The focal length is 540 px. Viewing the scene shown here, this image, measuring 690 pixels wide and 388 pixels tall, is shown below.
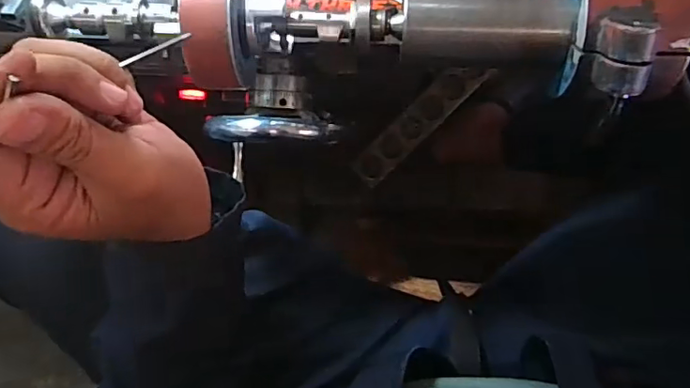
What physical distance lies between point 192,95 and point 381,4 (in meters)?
0.34

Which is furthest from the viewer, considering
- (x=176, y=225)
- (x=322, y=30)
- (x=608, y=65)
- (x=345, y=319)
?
(x=345, y=319)

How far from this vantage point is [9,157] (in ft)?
0.68

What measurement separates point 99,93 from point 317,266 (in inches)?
11.87

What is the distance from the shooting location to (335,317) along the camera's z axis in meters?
0.48

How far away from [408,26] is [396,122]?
1.757 feet

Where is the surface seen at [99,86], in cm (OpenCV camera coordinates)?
(-10.0, -4.4, 21.9)

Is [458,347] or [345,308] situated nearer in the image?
[458,347]

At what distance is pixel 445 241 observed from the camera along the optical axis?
759 millimetres

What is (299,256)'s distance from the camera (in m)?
0.49

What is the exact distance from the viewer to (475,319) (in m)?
0.48

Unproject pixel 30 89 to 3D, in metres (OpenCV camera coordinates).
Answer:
(-0.114, -0.038, 0.195)

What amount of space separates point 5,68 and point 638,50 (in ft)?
0.95

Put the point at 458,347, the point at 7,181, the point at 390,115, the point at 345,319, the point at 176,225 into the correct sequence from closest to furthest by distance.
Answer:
the point at 7,181, the point at 176,225, the point at 458,347, the point at 345,319, the point at 390,115

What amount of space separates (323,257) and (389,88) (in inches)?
16.04

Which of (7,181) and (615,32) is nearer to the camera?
(7,181)

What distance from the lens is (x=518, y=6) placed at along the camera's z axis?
1.037 feet

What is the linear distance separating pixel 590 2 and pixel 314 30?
0.16 m

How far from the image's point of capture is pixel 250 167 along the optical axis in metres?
0.90

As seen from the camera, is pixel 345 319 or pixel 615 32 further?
pixel 345 319

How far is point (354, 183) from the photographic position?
898 mm

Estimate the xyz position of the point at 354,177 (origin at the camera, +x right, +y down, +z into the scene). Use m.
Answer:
(0.016, -0.028, 0.895)

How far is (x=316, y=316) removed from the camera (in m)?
0.48
